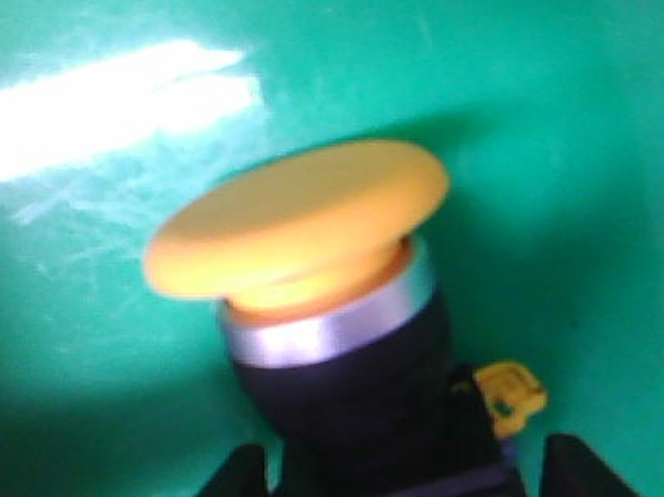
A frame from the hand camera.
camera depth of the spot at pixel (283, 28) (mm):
119
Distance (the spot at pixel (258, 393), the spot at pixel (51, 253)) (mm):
44
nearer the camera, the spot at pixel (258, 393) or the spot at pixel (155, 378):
spot at pixel (258, 393)
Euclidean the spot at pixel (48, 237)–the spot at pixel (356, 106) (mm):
50
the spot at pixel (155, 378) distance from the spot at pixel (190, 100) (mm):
45
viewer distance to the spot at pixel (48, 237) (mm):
126
